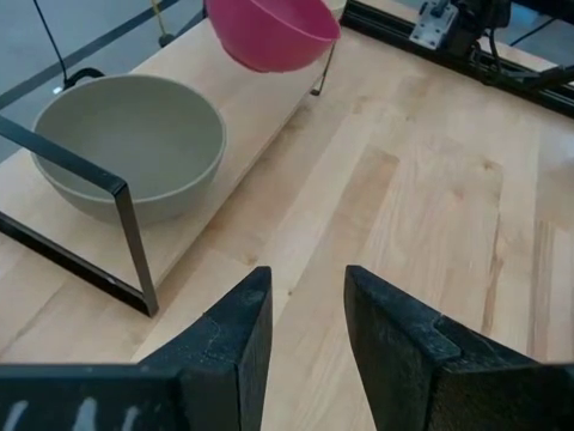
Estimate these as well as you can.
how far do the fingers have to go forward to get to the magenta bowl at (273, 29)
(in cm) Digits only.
29.4
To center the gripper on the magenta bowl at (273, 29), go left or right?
left
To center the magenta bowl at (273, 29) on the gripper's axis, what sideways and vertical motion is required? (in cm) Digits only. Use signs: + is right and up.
[-1.5, 9.8]
